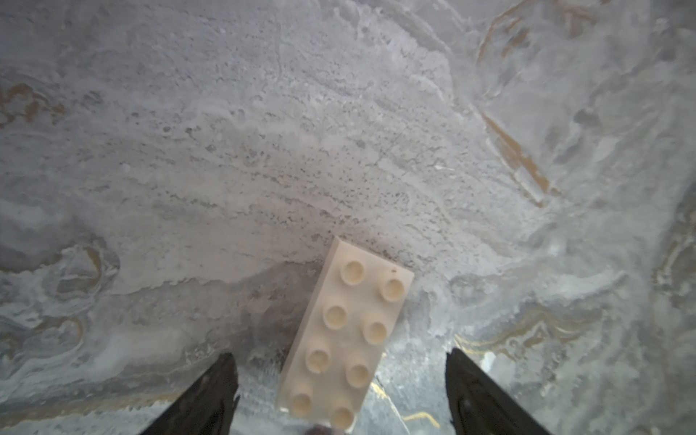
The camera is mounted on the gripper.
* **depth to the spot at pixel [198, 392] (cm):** 7.3
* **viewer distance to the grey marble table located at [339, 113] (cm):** 10.4
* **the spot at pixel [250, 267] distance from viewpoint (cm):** 10.3
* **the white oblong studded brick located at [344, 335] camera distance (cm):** 9.1
